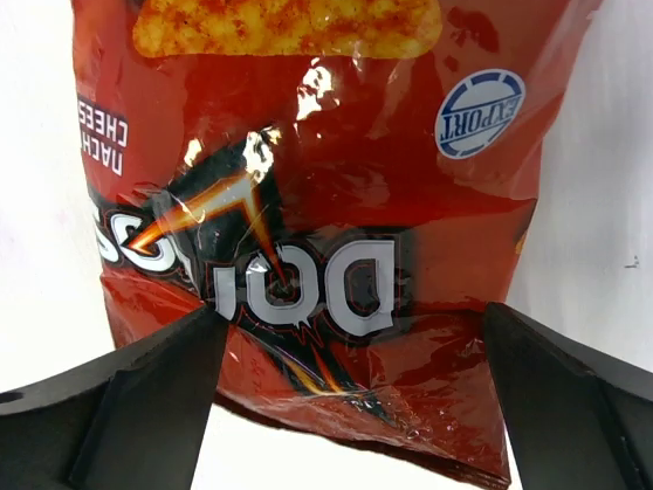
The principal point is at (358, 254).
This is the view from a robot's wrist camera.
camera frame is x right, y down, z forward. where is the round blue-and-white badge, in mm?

[28, -33, 101]

